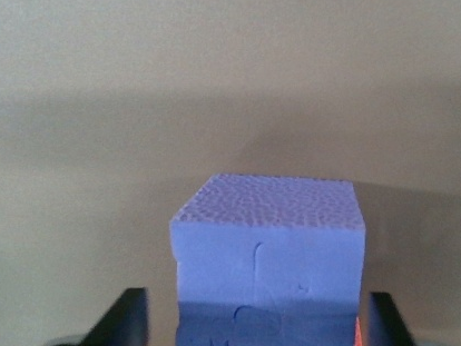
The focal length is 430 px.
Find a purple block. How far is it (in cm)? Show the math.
Pixel: (265, 305)
Edge pixels: (177, 281), (359, 295)
Apparent span = sqrt((359 - 177)**2 + (295 - 281)**2) = 183 px
True span ~ 5.2 cm
Distance from the camera = focal length * true span / apparent span = 430 * 5.2 / 183 = 12.2 cm
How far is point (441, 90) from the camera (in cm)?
16.4
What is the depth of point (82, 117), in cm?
17.9
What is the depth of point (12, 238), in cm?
20.3
